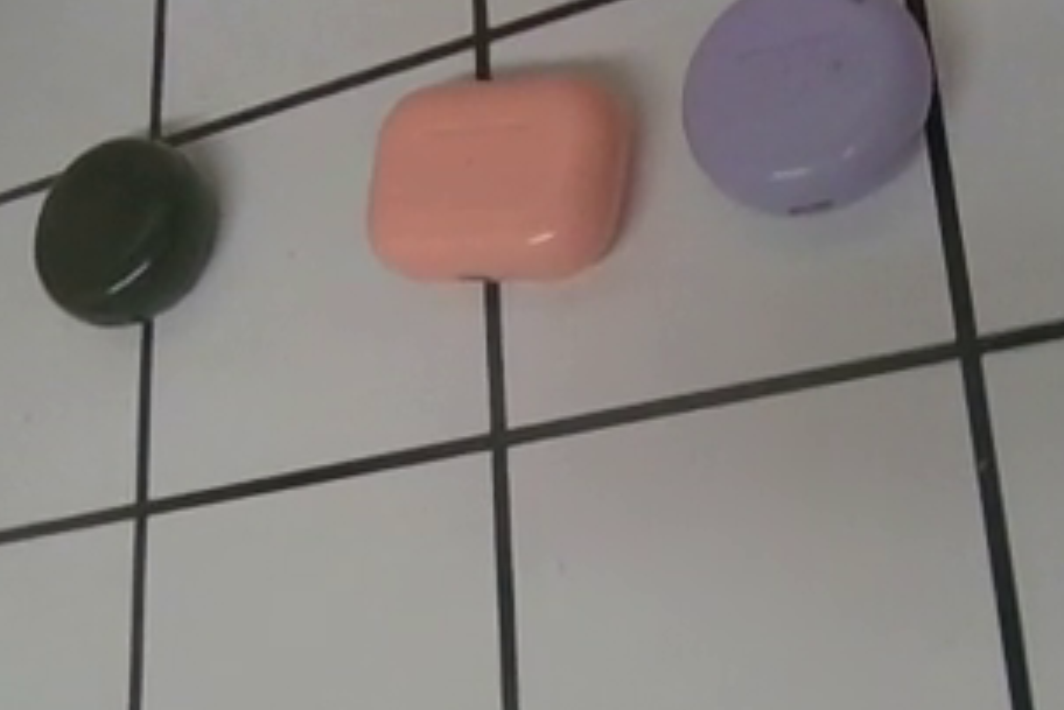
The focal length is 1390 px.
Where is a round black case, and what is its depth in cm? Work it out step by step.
Position in the image: (124, 232)
Opposite edges: (96, 322), (155, 142)
Apparent span = √((155 − 96)² + (322 − 142)²) = 189 px
Physical span ≈ 4.7 cm
Depth = focal length × physical span / apparent span = 1390 × 4.7 / 189 = 34.6 cm
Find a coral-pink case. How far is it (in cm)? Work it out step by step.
Position in the image: (505, 173)
Opposite edges: (372, 173), (638, 173)
Apparent span = 638 − 372 = 266 px
Physical span ≈ 6.0 cm
Depth = focal length × physical span / apparent span = 1390 × 6.0 / 266 = 31.4 cm
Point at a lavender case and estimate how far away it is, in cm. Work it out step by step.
Position in the image: (813, 92)
Opposite edges: (698, 159), (917, 28)
Apparent span = √((917 − 698)² + (159 − 28)²) = 255 px
Physical span ≈ 4.8 cm
Depth = focal length × physical span / apparent span = 1390 × 4.8 / 255 = 26.2 cm
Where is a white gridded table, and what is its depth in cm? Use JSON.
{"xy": [761, 634], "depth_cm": 26.3}
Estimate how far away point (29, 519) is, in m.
0.36
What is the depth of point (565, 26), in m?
0.32
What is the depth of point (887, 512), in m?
0.26
